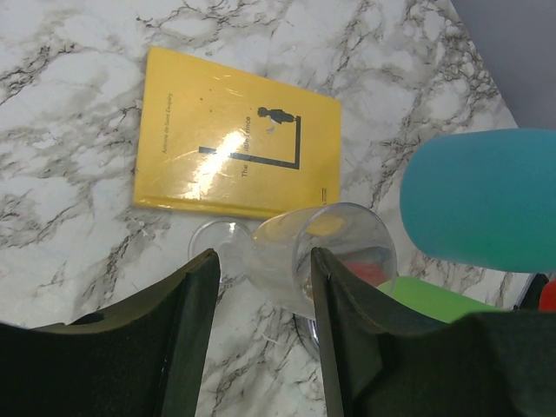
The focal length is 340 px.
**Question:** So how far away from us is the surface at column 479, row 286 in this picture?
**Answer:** It's 51.4 centimeters away.

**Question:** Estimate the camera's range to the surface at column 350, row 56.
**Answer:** I'd estimate 43.6 centimeters.

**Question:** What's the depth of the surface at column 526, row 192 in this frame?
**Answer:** That's 16.0 centimeters.

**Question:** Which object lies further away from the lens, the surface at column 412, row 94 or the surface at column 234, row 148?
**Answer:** That would be the surface at column 412, row 94.

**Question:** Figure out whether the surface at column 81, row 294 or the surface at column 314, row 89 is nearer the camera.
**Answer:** The surface at column 81, row 294 is nearer the lens.

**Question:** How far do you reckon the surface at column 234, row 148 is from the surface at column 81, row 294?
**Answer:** ~18.6 centimeters

